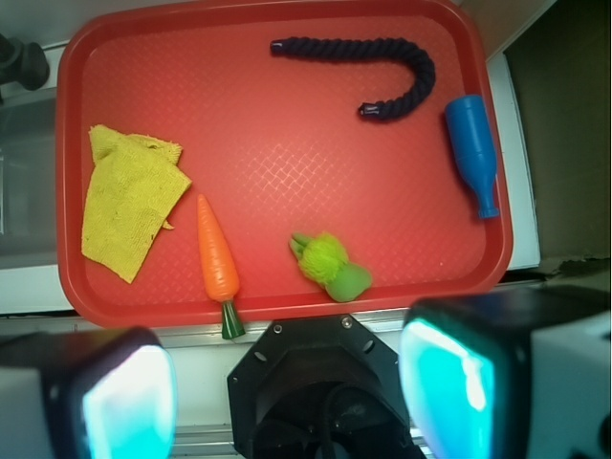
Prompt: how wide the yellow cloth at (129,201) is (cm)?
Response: My estimate is 8.1 centimetres.

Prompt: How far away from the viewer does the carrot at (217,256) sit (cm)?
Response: Around 26.6 centimetres.

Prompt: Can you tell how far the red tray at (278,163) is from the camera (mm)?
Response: About 293 millimetres.

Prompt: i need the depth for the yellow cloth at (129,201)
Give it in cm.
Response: 27.1 centimetres from the camera.

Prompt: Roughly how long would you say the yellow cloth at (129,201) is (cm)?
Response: close to 13.5 centimetres

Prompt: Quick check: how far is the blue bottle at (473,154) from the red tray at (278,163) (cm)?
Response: About 17.7 centimetres.

